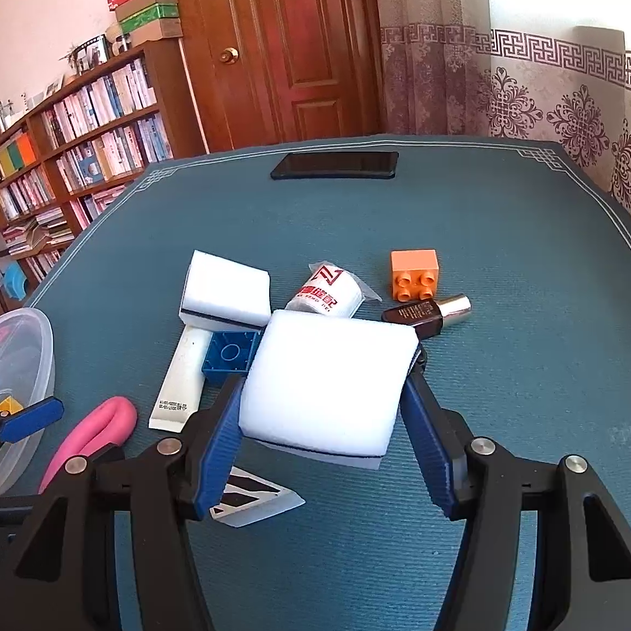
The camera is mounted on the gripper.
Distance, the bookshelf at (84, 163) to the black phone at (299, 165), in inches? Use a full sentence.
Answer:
The direct distance between the bookshelf at (84, 163) and the black phone at (299, 165) works out to 55.0 in.
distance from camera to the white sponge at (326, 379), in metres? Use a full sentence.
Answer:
The camera sees the white sponge at (326, 379) at a depth of 0.104 m.
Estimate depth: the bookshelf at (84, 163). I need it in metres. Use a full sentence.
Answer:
The depth of the bookshelf at (84, 163) is 1.187 m.
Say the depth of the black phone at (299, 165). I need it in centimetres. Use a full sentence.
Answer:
In camera coordinates, the black phone at (299, 165) has a depth of 43.1 cm.
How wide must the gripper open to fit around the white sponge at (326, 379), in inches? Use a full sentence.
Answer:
The width of the white sponge at (326, 379) is 2.0 in.
